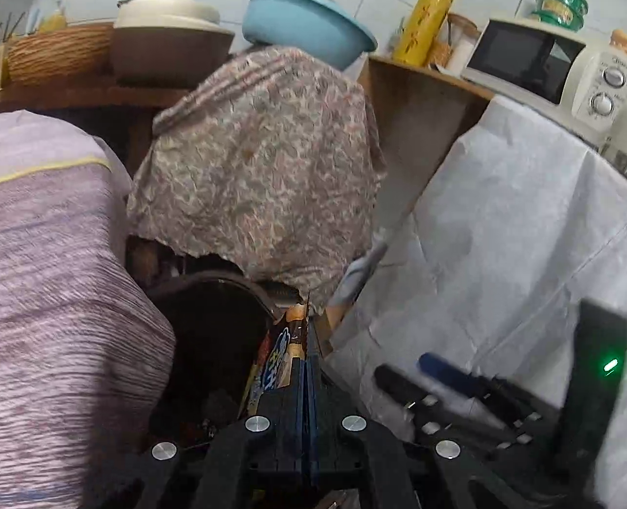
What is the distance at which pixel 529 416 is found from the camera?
0.433 ft

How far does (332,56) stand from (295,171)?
0.292 m

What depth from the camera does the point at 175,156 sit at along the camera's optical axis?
54.1 cm

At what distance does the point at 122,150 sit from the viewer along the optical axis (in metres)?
0.533

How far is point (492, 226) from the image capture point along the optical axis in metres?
0.387

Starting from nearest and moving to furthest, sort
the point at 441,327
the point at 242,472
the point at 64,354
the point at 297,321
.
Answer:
1. the point at 242,472
2. the point at 64,354
3. the point at 297,321
4. the point at 441,327

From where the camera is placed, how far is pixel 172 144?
52.9cm

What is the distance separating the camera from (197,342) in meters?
0.417

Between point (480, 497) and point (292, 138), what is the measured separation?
619 mm

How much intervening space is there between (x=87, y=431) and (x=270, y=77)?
22.83 inches

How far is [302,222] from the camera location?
70.7cm

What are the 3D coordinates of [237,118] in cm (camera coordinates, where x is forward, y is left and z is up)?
(51.9, 14.2, 26.5)

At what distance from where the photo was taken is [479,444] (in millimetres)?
103

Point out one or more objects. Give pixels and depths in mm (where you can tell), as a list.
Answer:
- floral cloth [266, 158]: 600 mm
- microwave [543, 65]
- dark trash bin [207, 299]: 375 mm
- white cloth [524, 255]: 343 mm
- purple striped cloth [22, 304]

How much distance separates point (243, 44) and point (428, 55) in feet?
1.752

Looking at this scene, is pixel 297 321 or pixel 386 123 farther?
pixel 386 123

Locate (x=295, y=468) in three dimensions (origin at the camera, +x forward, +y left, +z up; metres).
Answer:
(0.060, 0.004, -0.052)
